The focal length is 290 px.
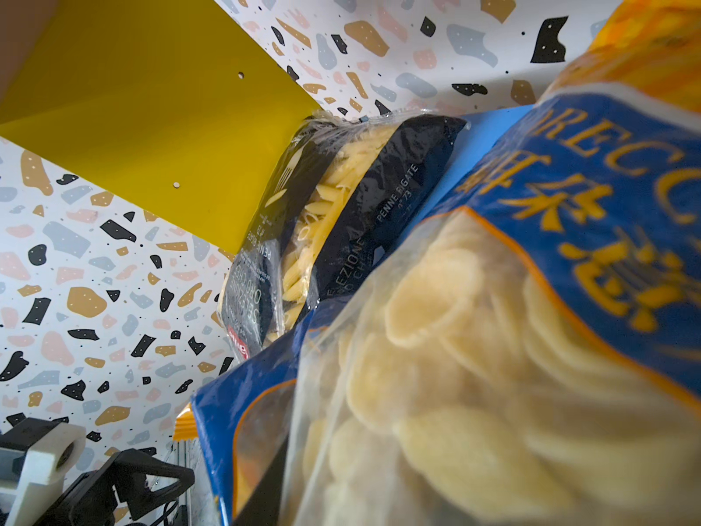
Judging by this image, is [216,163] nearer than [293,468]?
No

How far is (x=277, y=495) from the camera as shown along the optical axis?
0.065 meters

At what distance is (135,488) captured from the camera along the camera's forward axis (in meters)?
0.321

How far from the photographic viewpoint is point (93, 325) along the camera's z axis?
0.639m

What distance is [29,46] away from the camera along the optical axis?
9.69 inches

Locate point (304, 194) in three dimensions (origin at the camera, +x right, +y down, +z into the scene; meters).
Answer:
(-0.034, -0.047, 0.220)

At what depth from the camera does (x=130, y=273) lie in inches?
25.49

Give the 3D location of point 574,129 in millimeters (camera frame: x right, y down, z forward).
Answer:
(66, -37, 83)

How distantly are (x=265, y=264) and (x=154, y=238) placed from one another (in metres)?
0.548

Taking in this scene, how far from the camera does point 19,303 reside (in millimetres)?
582

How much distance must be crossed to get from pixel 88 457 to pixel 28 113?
2.457 feet

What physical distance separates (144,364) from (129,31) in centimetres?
65.0

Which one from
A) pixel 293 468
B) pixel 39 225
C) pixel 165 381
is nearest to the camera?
pixel 293 468

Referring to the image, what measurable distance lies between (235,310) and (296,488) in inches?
9.11

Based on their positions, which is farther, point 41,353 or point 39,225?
point 41,353

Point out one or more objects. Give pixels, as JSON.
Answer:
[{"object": "blue-orange bag", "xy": [542, 319]}]

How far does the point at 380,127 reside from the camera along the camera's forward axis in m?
0.209

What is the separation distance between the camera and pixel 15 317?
0.583 metres
